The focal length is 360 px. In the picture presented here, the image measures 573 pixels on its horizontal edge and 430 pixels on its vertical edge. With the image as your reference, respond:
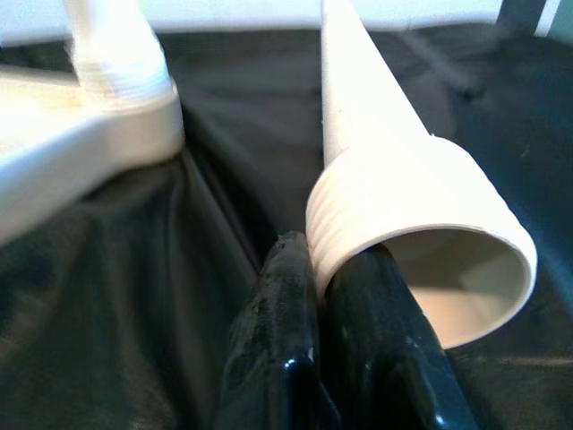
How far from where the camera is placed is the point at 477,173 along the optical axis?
0.08 meters

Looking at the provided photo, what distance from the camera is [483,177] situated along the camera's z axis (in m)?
0.08

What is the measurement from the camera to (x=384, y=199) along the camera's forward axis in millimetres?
71

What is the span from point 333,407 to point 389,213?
36 mm

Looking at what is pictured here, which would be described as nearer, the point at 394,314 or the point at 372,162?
the point at 394,314

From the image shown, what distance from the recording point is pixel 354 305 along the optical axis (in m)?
0.06

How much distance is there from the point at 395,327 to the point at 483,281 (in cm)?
4.5

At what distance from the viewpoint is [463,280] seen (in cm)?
9.5

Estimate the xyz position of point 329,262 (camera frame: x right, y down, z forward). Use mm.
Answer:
(8, 10, 71)

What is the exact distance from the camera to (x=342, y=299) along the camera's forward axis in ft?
0.21

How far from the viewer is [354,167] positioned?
0.08m

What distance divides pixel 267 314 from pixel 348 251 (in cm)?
1.9

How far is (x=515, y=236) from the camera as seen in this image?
0.07 meters

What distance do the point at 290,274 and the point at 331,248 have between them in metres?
0.01

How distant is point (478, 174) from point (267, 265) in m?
0.05

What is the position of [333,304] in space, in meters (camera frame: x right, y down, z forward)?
(0.009, 0.017, 0.067)

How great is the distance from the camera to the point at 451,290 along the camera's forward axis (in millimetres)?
97

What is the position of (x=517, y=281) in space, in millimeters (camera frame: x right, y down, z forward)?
(50, 15, 78)

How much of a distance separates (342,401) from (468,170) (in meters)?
0.06
